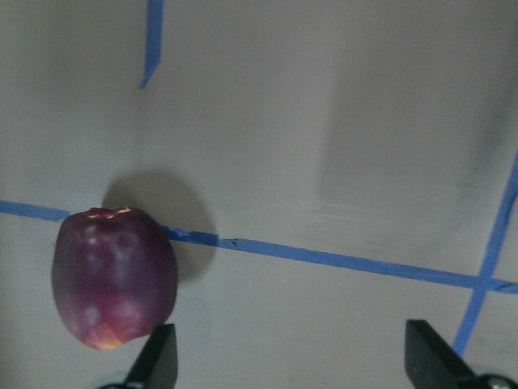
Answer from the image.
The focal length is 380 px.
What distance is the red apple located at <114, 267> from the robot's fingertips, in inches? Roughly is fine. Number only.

5

